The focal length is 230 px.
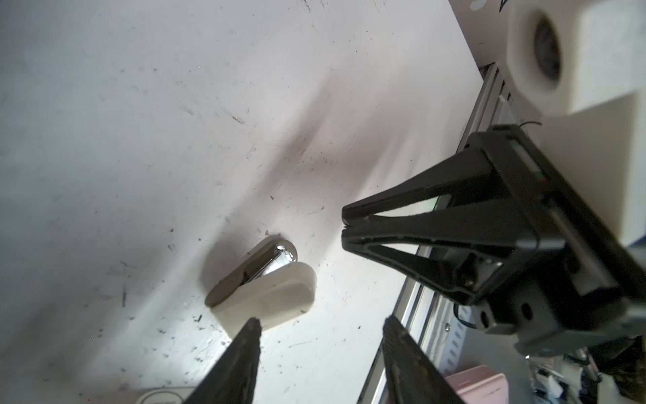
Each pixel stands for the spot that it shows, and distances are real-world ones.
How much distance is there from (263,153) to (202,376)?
0.144 meters

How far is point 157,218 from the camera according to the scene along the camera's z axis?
0.446ft

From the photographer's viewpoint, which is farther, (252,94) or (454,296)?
(252,94)

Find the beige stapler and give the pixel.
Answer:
(268, 298)

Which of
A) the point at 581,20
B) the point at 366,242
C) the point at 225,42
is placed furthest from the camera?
the point at 225,42

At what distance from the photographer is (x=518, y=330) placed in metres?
0.106

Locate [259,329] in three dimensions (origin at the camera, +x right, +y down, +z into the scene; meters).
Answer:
(-0.025, 0.049, 0.090)

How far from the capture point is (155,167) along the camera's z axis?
13.7 centimetres

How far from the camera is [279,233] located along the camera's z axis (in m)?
0.177

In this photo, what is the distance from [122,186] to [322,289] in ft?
0.506

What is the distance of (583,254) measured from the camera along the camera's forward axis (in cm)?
8.4

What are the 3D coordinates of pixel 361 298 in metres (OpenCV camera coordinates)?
(0.039, 0.091, 0.219)

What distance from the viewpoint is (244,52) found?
0.560ft

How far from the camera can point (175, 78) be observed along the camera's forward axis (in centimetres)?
14.5

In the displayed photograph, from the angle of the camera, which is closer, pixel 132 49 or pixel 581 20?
pixel 581 20

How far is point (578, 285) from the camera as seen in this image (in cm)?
8.4

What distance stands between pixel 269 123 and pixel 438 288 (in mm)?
156

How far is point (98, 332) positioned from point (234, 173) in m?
0.107
